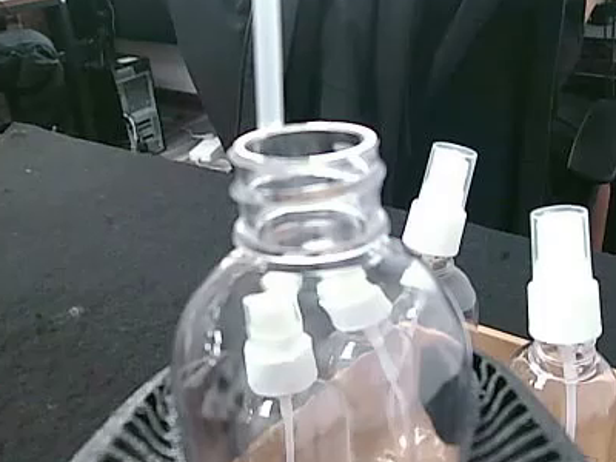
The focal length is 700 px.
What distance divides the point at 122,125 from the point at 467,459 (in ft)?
7.565

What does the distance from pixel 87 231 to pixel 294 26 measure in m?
0.307

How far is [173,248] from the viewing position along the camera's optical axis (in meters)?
0.543

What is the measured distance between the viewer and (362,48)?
73.2cm

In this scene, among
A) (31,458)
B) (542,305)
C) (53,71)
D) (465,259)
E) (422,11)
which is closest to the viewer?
(542,305)

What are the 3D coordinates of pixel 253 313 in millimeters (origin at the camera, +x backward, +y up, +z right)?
(-101, -12, -8)

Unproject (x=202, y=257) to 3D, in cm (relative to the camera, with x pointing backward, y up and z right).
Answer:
(-52.6, -2.0, -7.8)

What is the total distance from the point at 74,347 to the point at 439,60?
464 mm

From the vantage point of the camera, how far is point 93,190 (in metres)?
0.654

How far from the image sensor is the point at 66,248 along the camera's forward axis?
1.838 feet

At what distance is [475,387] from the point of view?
0.111 meters

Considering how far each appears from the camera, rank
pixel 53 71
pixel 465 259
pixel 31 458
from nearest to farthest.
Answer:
pixel 31 458 < pixel 465 259 < pixel 53 71

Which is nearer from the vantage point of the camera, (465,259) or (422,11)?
(465,259)

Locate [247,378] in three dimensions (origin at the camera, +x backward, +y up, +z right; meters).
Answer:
(-0.101, -0.021, -0.009)

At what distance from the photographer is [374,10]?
0.715m

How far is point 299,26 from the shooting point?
2.407 feet

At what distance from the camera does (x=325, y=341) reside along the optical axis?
0.101m

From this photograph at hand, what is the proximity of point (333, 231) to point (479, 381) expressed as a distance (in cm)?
3.7

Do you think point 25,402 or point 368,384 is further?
point 25,402

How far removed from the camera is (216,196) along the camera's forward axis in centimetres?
62.3

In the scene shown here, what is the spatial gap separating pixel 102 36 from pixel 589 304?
2.231 m

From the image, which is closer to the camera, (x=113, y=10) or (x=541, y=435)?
(x=541, y=435)

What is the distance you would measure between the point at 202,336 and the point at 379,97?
26.47 inches
